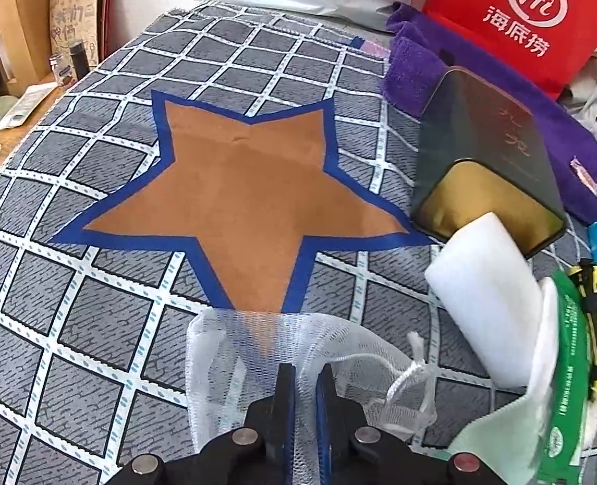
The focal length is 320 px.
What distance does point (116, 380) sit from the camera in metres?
0.11

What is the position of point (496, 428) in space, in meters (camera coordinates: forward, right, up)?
(0.108, 0.092, -0.082)

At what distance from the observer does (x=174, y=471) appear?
59mm

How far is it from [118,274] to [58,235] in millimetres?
43

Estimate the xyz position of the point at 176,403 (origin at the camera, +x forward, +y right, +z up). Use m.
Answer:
(0.110, -0.050, -0.063)

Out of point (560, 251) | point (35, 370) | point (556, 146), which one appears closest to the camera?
point (35, 370)

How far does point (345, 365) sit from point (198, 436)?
0.220ft

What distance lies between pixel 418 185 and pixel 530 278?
8.3 centimetres

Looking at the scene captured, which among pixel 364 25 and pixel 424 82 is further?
pixel 364 25

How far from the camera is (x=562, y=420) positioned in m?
0.10

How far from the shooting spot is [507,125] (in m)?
0.15

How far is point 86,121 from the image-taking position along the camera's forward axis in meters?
0.17

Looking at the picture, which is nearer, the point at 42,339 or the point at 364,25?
the point at 42,339

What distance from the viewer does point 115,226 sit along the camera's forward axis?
5.54 inches

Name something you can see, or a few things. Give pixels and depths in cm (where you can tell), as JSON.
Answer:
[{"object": "purple towel", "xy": [417, 71], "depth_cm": 20.6}, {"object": "dark tin", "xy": [490, 149], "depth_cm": 13.4}, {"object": "grey checked cloth", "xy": [47, 295], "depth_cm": 11.5}, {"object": "green packet", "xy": [563, 389], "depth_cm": 11.1}, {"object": "white mesh bag", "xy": [256, 347]}, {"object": "white foam block", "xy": [480, 285], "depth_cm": 12.3}]

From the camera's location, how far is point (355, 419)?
0.08m

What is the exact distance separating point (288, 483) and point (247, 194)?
134 mm

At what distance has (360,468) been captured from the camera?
0.06 meters
